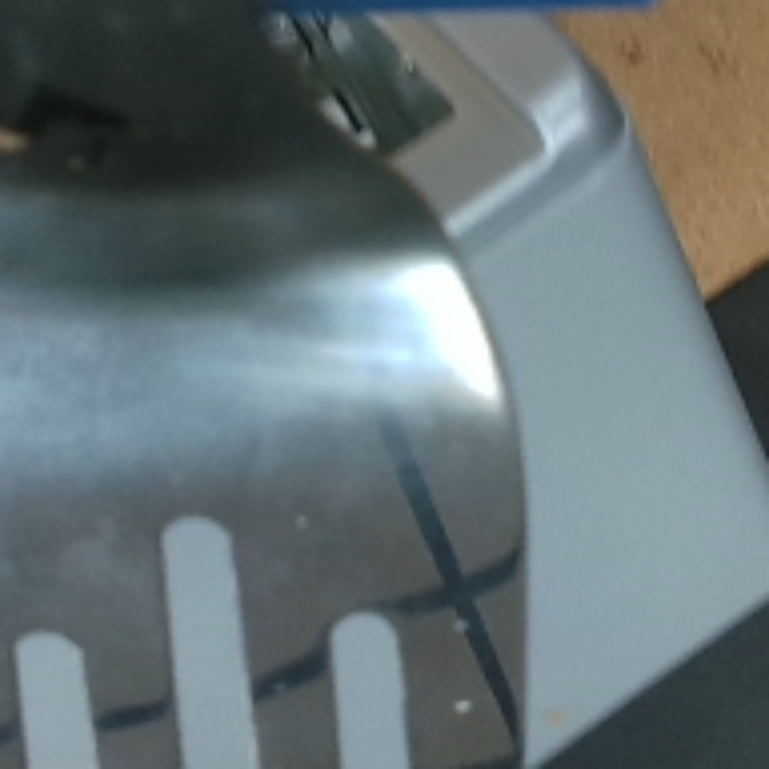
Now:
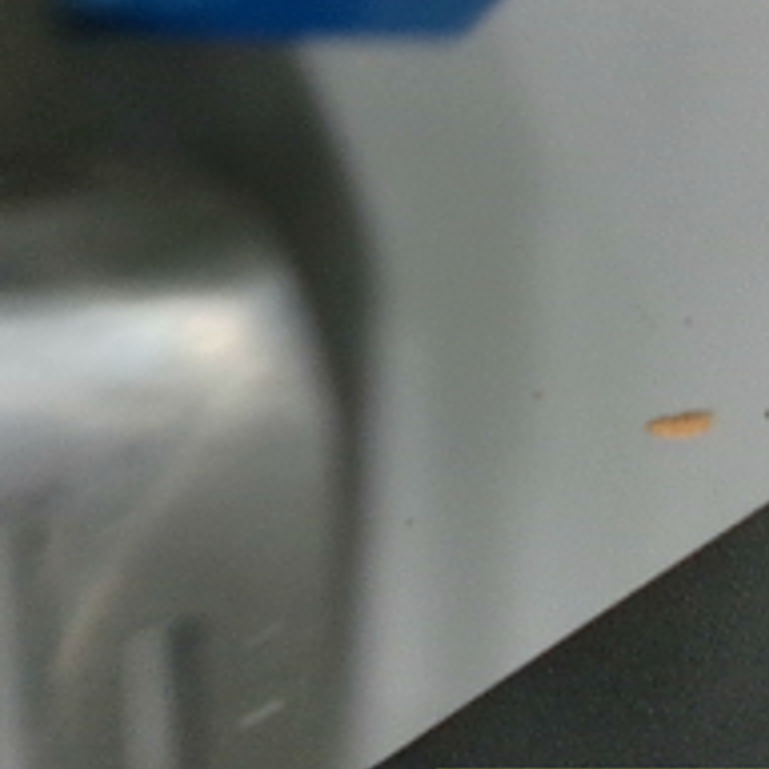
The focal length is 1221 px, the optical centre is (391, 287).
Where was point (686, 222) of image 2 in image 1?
[561, 670]
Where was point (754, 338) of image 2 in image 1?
[579, 696]
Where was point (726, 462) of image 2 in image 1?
[569, 732]
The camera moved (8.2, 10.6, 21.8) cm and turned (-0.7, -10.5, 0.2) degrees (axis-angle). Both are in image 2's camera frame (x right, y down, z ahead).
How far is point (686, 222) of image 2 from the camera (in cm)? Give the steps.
In image 1: (561, 670)
Lens distortion: small
Corrected for the turn = (561, 670) rotated by (0.7, 10.5, -0.2) degrees = (798, 669)
Disparity in y = 669 - 222 = 447 px
Pixels from centre = 669 - 287 = 382 px
Depth = (focal length * move down - pixels from centre * move ahead) / disparity = (1221 * 10.6 - 382 * 21.8) / 447 = (12942.6 - 8327.6) / 447 = 4615 / 447 = 10.3 cm
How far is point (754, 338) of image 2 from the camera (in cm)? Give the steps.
In image 1: (579, 696)
Lens distortion: small
Corrected for the turn = (579, 696) rotated by (0.7, 10.5, -0.2) degrees = (818, 697)
Disparity in y = 697 - 338 = 359 px
Pixels from centre = 697 - 287 = 410 px
Depth = (focal length * move down - pixels from centre * move ahead) / disparity = (1221 * 10.6 - 410 * 21.8) / 359 = (12942.6 - 8938) / 359 = 4004.6 / 359 = 11.2 cm
